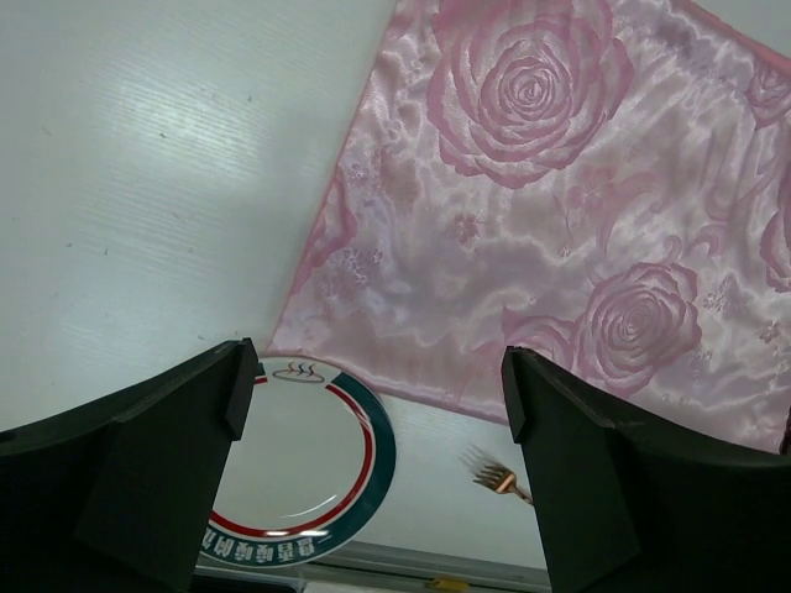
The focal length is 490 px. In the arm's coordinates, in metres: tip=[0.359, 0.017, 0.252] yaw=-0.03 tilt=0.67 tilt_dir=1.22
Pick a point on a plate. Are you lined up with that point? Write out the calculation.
Plate: pixel (297, 476)
Spot straight below the gripper: (316, 249)
Offset right in the image ≈ -0.024 m
Offset up in the image ≈ -0.201 m
Image right, in the arm's axes = (cos(yaw), sin(yaw)) = (cos(-0.03), sin(-0.03)) = (1.000, -0.030)
Image up, in the arm's axes = (-sin(yaw), cos(yaw)) = (0.030, 1.000)
Move = offset right × image right + offset up × image up = -0.024 × (1.000, -0.030) + (-0.201) × (0.030, 1.000) = (-0.030, -0.200) m
Goal = tip + move = (0.359, 0.017) + (-0.030, -0.200) = (0.329, -0.183) m
Distance to move = √((-0.030)² + (-0.200)²) = 0.202 m
Lined up (within 0.02 m)? 0.202 ≥ 0.02, so no
